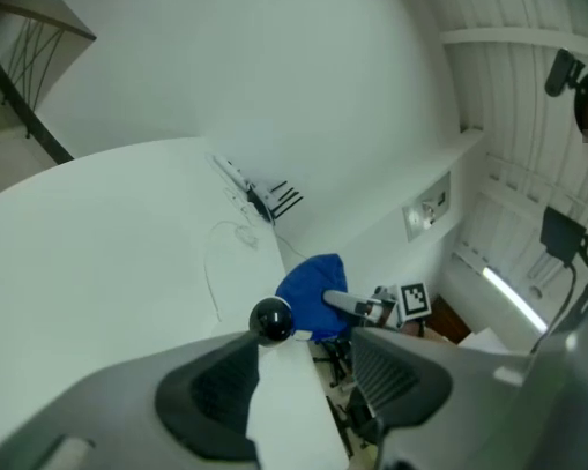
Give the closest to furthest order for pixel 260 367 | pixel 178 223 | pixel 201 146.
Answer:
pixel 260 367 → pixel 178 223 → pixel 201 146

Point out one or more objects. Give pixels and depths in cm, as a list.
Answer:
- cloth [312, 296]: 27.1 cm

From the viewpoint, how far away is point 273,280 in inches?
19.62

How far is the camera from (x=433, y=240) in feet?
5.002

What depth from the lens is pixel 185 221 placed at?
0.321 metres

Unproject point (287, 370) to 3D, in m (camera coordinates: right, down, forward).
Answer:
(-0.014, 0.249, 0.268)

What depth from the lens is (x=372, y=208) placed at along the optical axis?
1217 mm

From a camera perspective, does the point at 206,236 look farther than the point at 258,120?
No

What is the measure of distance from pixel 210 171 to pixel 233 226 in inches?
12.04

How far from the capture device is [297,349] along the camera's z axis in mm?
343

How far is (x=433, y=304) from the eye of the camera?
124.69 inches

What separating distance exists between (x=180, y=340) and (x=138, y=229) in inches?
6.67

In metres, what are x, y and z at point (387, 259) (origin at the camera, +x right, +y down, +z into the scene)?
(0.837, 0.211, 1.430)

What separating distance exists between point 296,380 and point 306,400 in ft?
0.140

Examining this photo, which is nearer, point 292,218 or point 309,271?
point 309,271

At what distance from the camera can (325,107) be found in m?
0.874

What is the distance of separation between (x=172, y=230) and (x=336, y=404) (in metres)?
1.916

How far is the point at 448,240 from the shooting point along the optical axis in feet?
6.772
